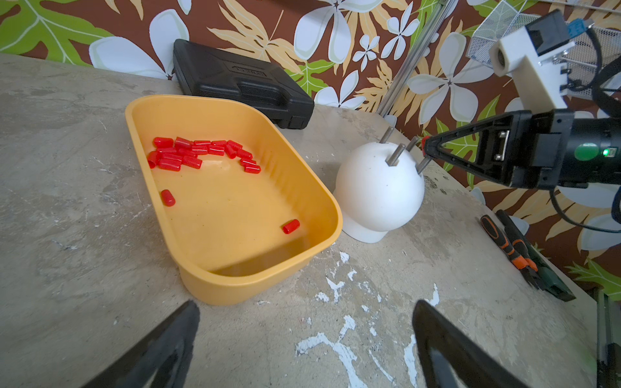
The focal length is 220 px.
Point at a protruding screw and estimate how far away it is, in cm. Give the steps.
Pixel: (391, 162)
Edges: (388, 165), (405, 145)
Span in pixels = √((405 − 388)² + (165 − 145)²) = 26 px
Real span ≈ 3.1 cm
Distance from the camera = focal length × real span / span in pixels = 220 × 3.1 / 26 = 26.2 cm
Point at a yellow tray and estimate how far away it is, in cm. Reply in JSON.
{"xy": [234, 252], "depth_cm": 22.5}
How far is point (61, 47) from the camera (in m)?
0.35
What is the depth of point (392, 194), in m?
0.26
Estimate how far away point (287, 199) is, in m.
0.29
